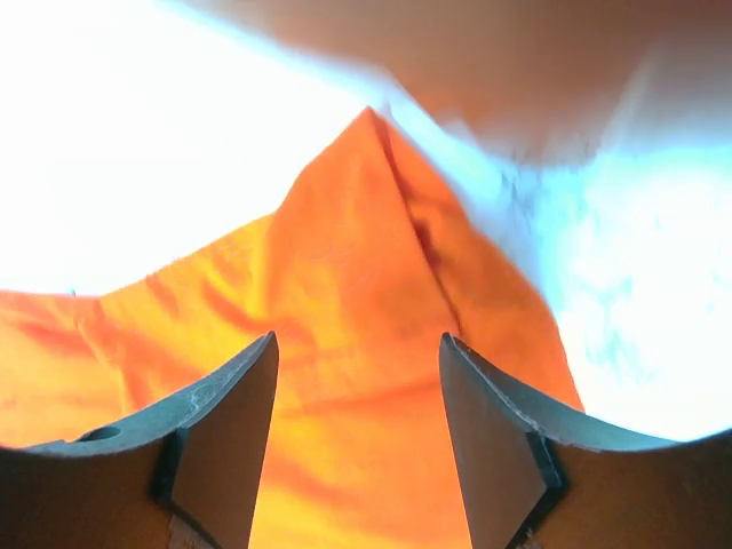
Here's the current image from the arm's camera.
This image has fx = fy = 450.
Along the gripper's pointing direction, the orange cloth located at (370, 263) lies ahead of the fingertips by 3.2 centimetres.
The side-to-side move that centers the gripper on the orange cloth is 0.4 centimetres to the right.
